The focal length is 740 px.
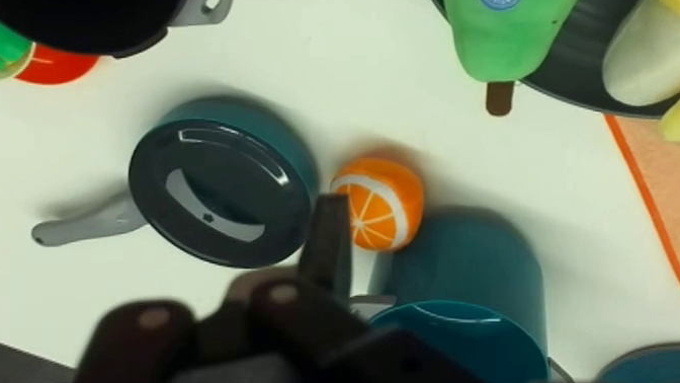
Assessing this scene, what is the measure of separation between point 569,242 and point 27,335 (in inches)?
17.33

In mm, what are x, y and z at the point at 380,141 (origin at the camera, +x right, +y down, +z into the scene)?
(25, -30, 435)

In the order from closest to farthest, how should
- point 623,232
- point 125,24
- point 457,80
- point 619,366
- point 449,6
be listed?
point 449,6 < point 125,24 < point 457,80 < point 623,232 < point 619,366

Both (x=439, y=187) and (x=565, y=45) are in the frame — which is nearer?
(x=565, y=45)

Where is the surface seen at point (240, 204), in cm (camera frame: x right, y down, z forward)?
(-5.8, 0.7, 44.6)

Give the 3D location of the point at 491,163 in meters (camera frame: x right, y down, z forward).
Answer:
(0.089, -0.016, 0.428)

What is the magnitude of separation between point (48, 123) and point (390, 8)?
0.237 m

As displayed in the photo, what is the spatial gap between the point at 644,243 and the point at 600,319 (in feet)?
0.243

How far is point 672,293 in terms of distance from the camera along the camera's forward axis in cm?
46.3

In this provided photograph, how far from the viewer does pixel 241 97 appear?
1.433 feet

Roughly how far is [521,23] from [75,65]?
26.0 cm

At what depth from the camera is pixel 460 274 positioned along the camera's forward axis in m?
0.412

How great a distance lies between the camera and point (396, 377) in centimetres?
9.1

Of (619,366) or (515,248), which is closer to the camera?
(515,248)

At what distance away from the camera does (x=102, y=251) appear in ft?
1.804

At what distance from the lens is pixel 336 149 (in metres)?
0.446

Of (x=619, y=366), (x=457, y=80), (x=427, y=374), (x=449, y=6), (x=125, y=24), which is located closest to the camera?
(x=427, y=374)

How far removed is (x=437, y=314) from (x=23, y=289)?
322 mm

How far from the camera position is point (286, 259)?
0.476 m

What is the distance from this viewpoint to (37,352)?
2.126ft

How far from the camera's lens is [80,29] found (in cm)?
34.6

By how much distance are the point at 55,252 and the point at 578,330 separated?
1.229 feet

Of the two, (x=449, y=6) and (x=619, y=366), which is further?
(x=619, y=366)
